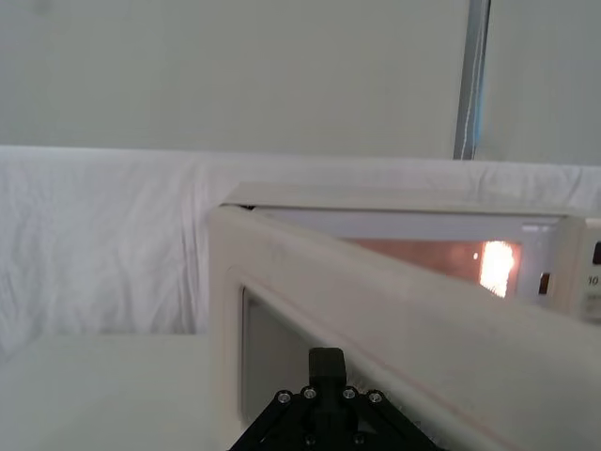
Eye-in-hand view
[request] I want to know how far pixel (561, 86) is from the camera.
A. 22.3 inches
B. 35.8 inches
[reply] B
[request] Given pixel (578, 59) and pixel (121, 411), return the one closer to the camera.
A. pixel (121, 411)
B. pixel (578, 59)
[reply] A
[request] Could you work out the distance between pixel (218, 121) and pixel (80, 349)?
A. 43.9 inches
B. 30.8 inches
C. 21.6 inches
[reply] C
[request] Give the depth of pixel (218, 121) relative to the camera.
A. 34.3 inches
B. 94.8 inches
C. 57.0 inches
[reply] A
[request] At what distance from the camera does pixel (173, 377) appear?
A. 20.0 inches
B. 33.8 inches
[reply] A
